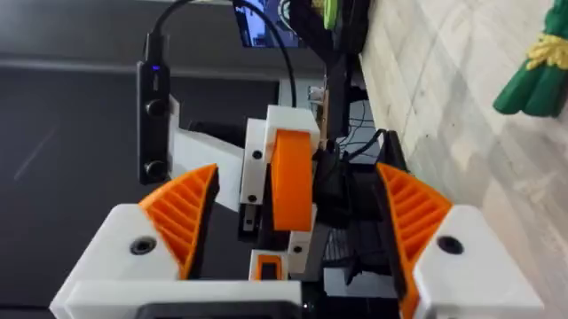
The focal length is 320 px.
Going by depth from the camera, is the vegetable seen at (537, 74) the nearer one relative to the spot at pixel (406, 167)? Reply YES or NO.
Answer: YES
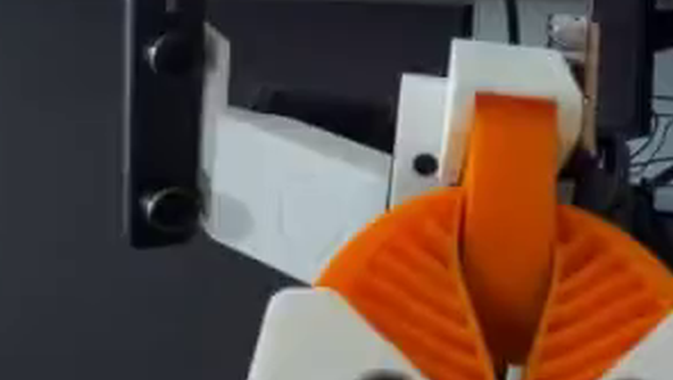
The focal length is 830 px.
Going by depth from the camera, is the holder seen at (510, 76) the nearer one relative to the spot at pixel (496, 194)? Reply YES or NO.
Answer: NO
